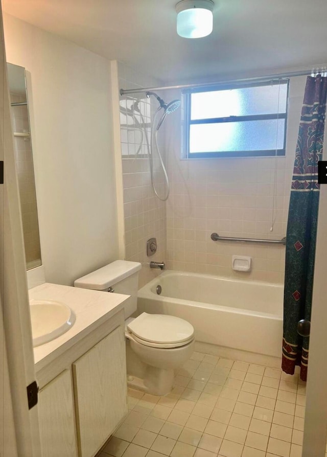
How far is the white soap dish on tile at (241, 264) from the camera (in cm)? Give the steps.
Edges: (232, 264), (251, 264)
True span ≈ 18.1 cm
Span in the image = 251 - 232 = 19 px
Focal length ≈ 340 px
Distance = focal length * true span / span in the image = 340 * 18.1 / 19 = 323.9 cm
